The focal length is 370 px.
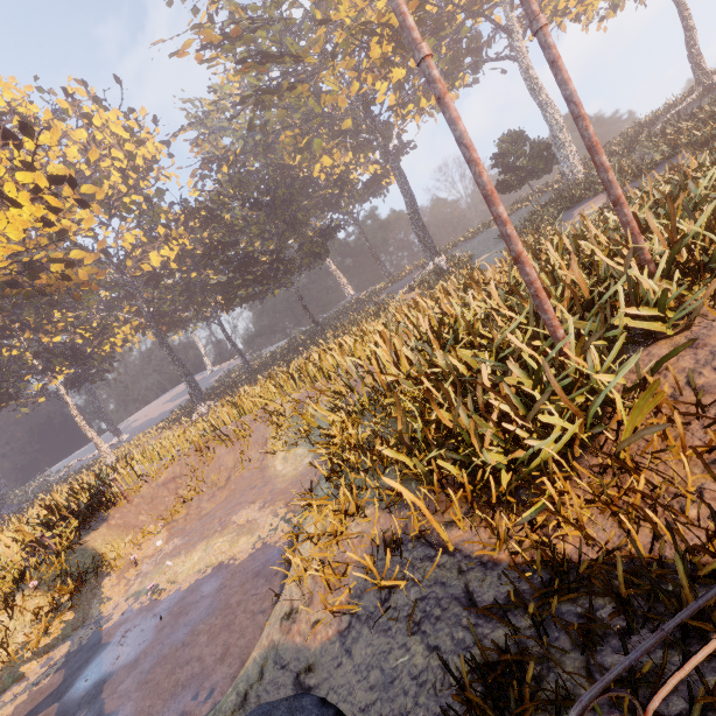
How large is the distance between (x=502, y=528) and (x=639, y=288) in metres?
3.39

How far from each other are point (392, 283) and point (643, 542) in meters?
46.6

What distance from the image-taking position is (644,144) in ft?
78.4

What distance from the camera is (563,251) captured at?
691cm

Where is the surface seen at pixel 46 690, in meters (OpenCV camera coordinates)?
(-5.52, 5.89, 6.54)

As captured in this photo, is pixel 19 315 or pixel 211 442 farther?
pixel 19 315

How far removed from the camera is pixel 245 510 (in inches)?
360

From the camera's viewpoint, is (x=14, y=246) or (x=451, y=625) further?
(x=14, y=246)

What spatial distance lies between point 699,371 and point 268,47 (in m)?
35.8

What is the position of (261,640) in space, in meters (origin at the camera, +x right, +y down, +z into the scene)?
(-1.22, 3.58, 4.72)

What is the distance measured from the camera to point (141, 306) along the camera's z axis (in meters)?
42.0

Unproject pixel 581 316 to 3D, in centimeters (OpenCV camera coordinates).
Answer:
(343, -63, 581)

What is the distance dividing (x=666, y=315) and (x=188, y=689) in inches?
298

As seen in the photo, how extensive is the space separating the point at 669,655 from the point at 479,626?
54.4 inches

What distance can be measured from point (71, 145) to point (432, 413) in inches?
1790

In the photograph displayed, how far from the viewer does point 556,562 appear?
9.45 feet

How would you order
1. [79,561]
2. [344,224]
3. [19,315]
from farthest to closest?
[344,224] > [19,315] > [79,561]

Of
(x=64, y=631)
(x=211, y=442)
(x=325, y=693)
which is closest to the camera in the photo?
(x=325, y=693)

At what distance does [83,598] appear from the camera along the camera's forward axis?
29.2 ft

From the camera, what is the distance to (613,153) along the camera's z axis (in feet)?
99.8

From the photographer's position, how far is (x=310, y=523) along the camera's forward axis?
17.8 ft

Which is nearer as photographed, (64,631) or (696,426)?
(696,426)

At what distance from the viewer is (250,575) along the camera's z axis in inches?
267
